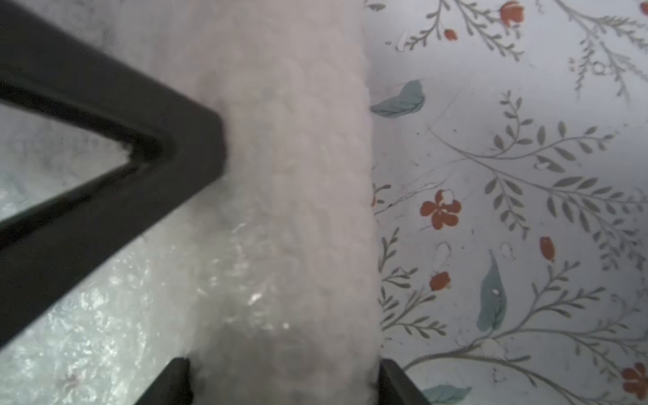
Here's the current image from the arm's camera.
- point (396, 277) depth from viewpoint: 5 inches
- point (566, 0) vs point (16, 376) farther: Point (566, 0)
- measured distance point (460, 305) to point (566, 0): 6 inches
- point (396, 277) / point (16, 376) distance: 7 inches
- depth reading for point (161, 403): 3 inches
